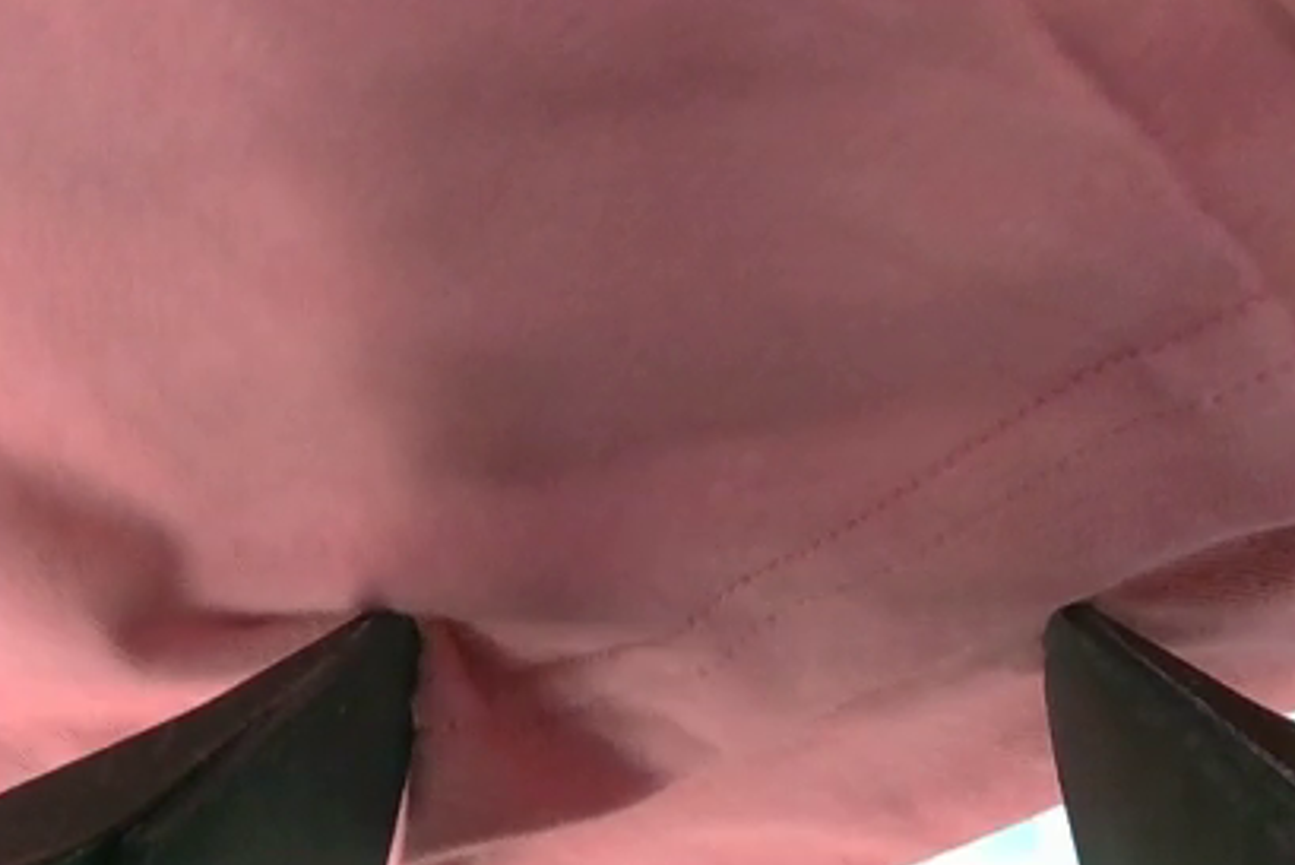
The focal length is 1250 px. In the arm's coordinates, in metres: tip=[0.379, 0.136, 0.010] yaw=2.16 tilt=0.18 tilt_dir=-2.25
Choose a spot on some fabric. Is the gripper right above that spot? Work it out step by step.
Fabric: at (726, 213)
Going straight down, the gripper lands at: (729, 638)
Gap right in the image ≈ 0.000 m
Gap up in the image ≈ 0.058 m
Image right, in the arm's axes = (cos(yaw), sin(yaw)) = (cos(2.16), sin(2.16)) = (-0.556, 0.831)
Image up, in the arm's axes = (-sin(yaw), cos(yaw)) = (-0.831, -0.556)
Move = gap right × image right + gap up × image up = 0.000 × (-0.556, 0.831) + 0.058 × (-0.831, -0.556) = (-0.048, -0.032) m
Target = tip + move = (0.379, 0.136) + (-0.048, -0.032) = (0.331, 0.104) m
Distance to move = √((-0.048)² + (-0.032)²) = 0.058 m
Lined up (within 0.02 m)? 0.058 ≥ 0.02, so no
